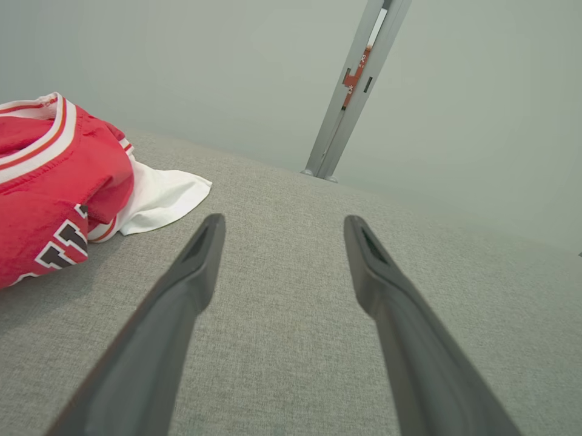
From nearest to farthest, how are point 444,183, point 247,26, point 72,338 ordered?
point 72,338 < point 247,26 < point 444,183

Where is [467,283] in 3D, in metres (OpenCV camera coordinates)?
(0.196, 0.073, 0.342)

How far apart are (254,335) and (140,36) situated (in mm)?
684

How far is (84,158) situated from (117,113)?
60.1 centimetres

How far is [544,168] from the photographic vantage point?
0.804 metres

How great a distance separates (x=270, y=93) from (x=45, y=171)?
1.870ft

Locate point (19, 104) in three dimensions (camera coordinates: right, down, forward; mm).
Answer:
(-229, -96, 224)

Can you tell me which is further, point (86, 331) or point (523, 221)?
point (523, 221)

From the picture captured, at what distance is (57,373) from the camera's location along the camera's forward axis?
0.512 ft

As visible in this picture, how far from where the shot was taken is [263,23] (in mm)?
595

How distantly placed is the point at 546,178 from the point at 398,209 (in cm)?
65.4

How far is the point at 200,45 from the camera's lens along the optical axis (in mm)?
614

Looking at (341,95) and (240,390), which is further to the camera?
(341,95)

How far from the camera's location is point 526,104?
703 mm

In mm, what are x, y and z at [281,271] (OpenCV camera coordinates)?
(-8, 47, 264)

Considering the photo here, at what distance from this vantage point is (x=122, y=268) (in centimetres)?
21.7

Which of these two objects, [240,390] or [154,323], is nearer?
[154,323]

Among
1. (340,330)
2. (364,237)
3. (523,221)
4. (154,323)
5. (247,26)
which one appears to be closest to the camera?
(154,323)

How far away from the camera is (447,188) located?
0.830 m

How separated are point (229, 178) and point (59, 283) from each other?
0.219 meters

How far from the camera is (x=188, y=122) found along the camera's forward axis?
0.709 meters

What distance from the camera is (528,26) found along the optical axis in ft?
1.998

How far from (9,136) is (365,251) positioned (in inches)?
9.89
